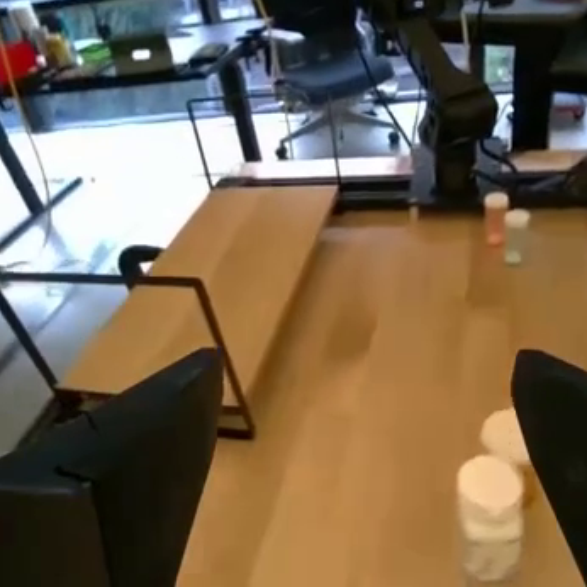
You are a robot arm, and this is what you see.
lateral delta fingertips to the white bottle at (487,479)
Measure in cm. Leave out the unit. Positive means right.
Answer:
9.6
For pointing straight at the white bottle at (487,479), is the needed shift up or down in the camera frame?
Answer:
down
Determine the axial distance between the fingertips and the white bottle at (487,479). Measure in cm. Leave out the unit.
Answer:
18.5
